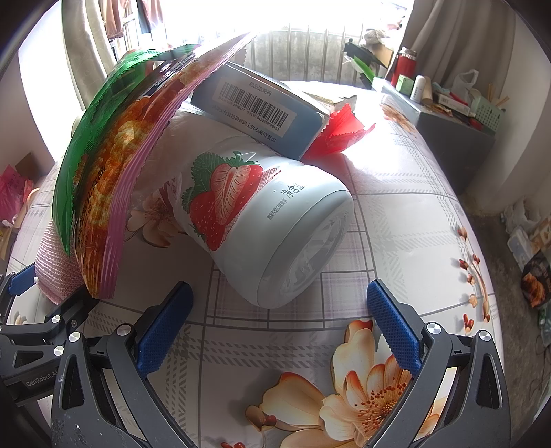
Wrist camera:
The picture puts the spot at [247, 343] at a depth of 92 millimeters.
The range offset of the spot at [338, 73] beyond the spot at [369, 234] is 1364 millimeters.
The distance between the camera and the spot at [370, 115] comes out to 236 millimeters.
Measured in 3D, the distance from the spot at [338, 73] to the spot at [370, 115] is 1830 millimeters.
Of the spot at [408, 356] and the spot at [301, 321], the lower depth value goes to the spot at [408, 356].
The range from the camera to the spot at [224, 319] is 99 millimeters.
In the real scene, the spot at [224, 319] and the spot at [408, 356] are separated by 85 millimeters, point to point.
